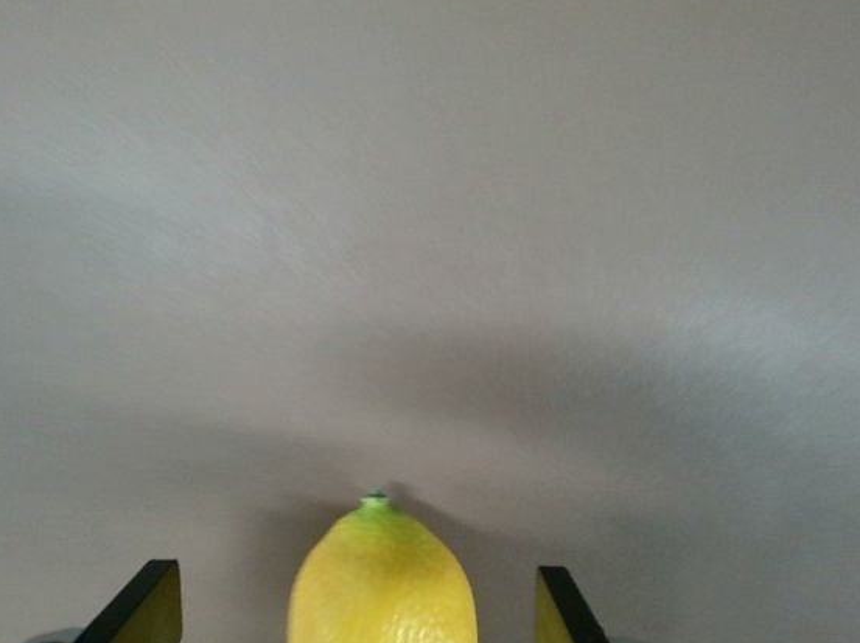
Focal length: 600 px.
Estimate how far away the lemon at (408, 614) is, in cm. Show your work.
True size ≈ 5.8 cm
Opposite edges: (288, 614), (476, 614)
Size in pixels = 476 - 288 = 188 px
Depth = focal length × true size / size in pixels = 600 × 5.8 / 188 = 18.5 cm
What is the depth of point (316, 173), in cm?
21.2
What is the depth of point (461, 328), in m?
0.217
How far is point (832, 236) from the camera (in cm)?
21.1
